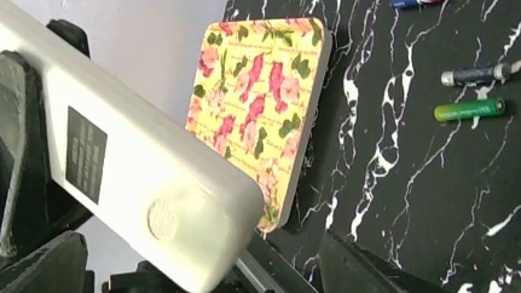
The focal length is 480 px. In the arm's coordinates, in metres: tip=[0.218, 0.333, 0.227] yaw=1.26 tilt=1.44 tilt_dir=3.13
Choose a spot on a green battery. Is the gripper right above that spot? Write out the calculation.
Green battery: at (491, 107)
Where the gripper would land: (204, 246)
Error right in the picture ≈ -0.021 m (measured in the arm's xy plane; from this camera angle, the point appears right of the landing spot)
Error up in the picture ≈ 0.109 m
Picture right, in the arm's axes = (cos(yaw), sin(yaw)) = (cos(1.26), sin(1.26)) = (0.306, 0.952)
Picture up, in the arm's axes = (-sin(yaw), cos(yaw)) = (-0.952, 0.306)
Move = error right * picture right + error up * picture up = -0.021 * (0.306, 0.952) + 0.109 * (-0.952, 0.306) = (-0.110, 0.013) m
Target = tip + move = (0.218, 0.333) + (-0.110, 0.013) = (0.108, 0.346) m
Distance to move = sqrt((-0.110)^2 + 0.013^2) = 0.111 m
Lined up (within 0.02 m)? 0.111 >= 0.02, so no
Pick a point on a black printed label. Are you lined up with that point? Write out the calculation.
Black printed label: at (86, 149)
Where the gripper would land: (204, 246)
Error right in the picture ≈ -0.010 m
Error up in the picture ≈ 0.030 m
Picture right, in the arm's axes = (cos(yaw), sin(yaw)) = (cos(1.26), sin(1.26)) = (0.306, 0.952)
Picture up, in the arm's axes = (-sin(yaw), cos(yaw)) = (-0.952, 0.306)
Move = error right * picture right + error up * picture up = -0.010 * (0.306, 0.952) + 0.030 * (-0.952, 0.306) = (-0.032, 0.000) m
Target = tip + move = (0.218, 0.333) + (-0.032, 0.000) = (0.186, 0.333) m
Distance to move = sqrt((-0.032)^2 + 0.000^2) = 0.032 m
Lined up (within 0.02 m)? 0.032 >= 0.02, so no
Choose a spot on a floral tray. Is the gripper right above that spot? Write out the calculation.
Floral tray: at (260, 69)
Where the gripper would land: (204, 246)
Error right in the picture ≈ -0.264 m (measured in the arm's xy plane; from this camera angle, the point appears right of the landing spot)
Error up in the picture ≈ 0.289 m
Picture right, in the arm's axes = (cos(yaw), sin(yaw)) = (cos(1.26), sin(1.26)) = (0.306, 0.952)
Picture up, in the arm's axes = (-sin(yaw), cos(yaw)) = (-0.952, 0.306)
Move = error right * picture right + error up * picture up = -0.264 * (0.306, 0.952) + 0.289 * (-0.952, 0.306) = (-0.356, -0.163) m
Target = tip + move = (0.218, 0.333) + (-0.356, -0.163) = (-0.138, 0.170) m
Distance to move = sqrt((-0.356)^2 + (-0.163)^2) = 0.392 m
Lined up (within 0.02 m)? 0.392 >= 0.02, so no
